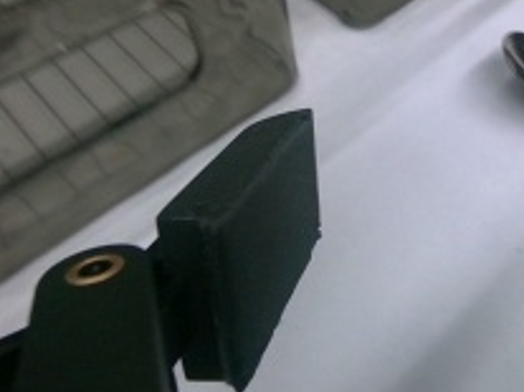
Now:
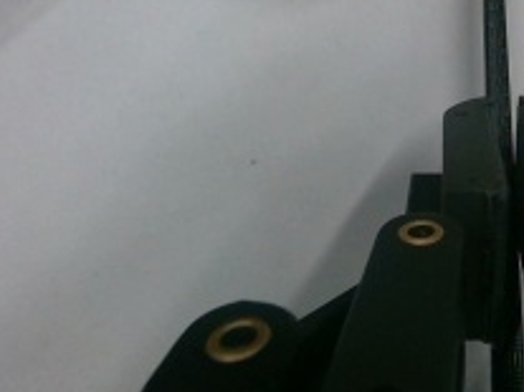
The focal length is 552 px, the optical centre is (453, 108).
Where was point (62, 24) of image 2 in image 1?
[386, 131]
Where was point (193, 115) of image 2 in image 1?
[476, 210]
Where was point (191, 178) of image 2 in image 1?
[476, 253]
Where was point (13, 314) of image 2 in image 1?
[369, 325]
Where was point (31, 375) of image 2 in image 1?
[382, 368]
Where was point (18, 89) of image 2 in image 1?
[362, 172]
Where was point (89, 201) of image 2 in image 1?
[411, 257]
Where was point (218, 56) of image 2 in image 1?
[490, 172]
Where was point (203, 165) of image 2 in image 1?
[484, 246]
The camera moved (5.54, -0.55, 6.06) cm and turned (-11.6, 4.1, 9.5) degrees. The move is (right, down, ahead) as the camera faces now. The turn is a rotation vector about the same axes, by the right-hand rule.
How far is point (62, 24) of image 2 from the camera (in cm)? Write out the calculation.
In image 1: (386, 131)
Lens distortion: small
Corrected for the turn = (386, 131) rotated by (11.6, -4.1, -9.5) degrees = (340, 33)
Parallax in x = 340 − 62 = 278 px
Pixels from centre = 340 − 453 = -113 px
Depth = (focal length × move right − pixels from centre × move ahead) / parallax = (552 × 5.54 − (-113) × 6.06) / 278 = (3058.08 − (-684.78)) / 278 = 3742.86 / 278 = 13.5 cm
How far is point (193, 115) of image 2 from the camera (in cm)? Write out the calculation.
In image 1: (476, 210)
Lens distortion: small
Corrected for the turn = (476, 210) rotated by (11.6, -4.1, -9.5) degrees = (444, 96)
Parallax in x = 444 − 193 = 251 px
Pixels from centre = 444 − 453 = -9 px
Depth = (focal length × move right − pixels from centre × move ahead) / parallax = (552 × 5.54 − (-9) × 6.06) / 251 = (3058.08 − (-54.54)) / 251 = 3112.62 / 251 = 12.4 cm
